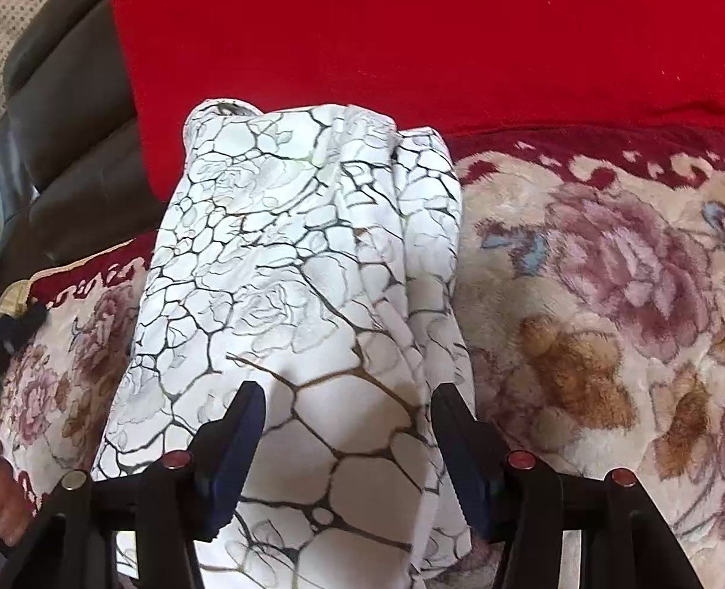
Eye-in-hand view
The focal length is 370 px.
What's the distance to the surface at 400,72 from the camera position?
Its depth is about 32 cm.
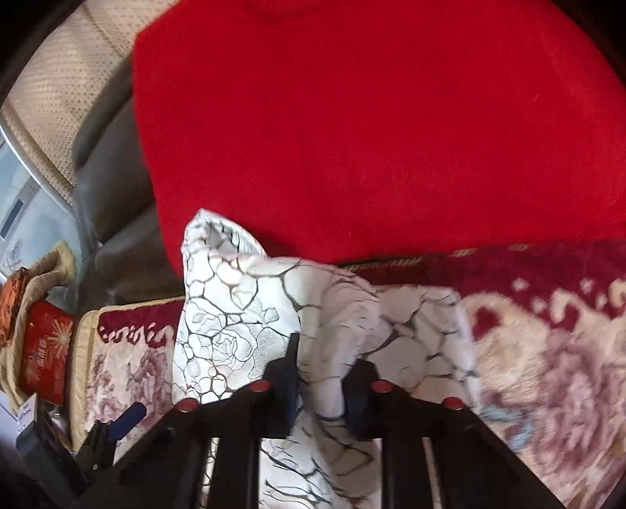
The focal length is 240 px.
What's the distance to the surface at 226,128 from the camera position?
Its depth is about 21 cm.
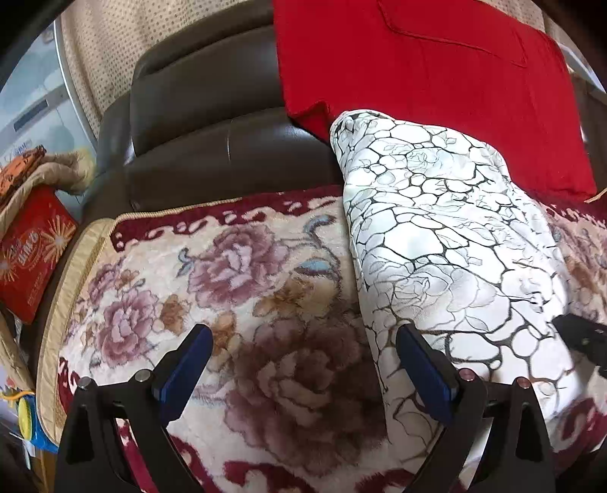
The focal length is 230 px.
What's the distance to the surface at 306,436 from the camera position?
Its depth is about 14 cm.
